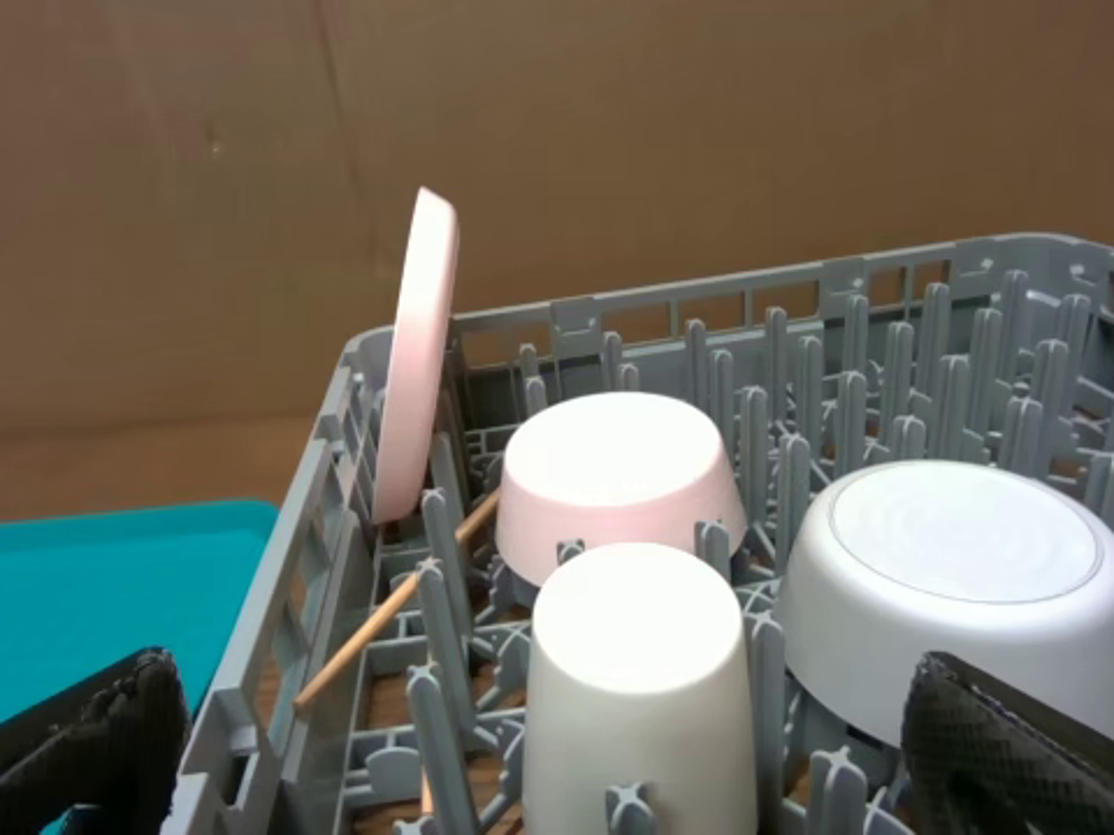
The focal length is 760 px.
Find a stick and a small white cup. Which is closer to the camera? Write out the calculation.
Stick: pixel (379, 618), depth ~ 29.8 cm
Small white cup: pixel (637, 680), depth ~ 18.5 cm
Compare the depths: 18.5 < 29.8
Answer: small white cup
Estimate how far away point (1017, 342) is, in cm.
50.1
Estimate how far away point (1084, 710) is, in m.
0.214
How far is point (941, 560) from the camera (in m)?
0.236
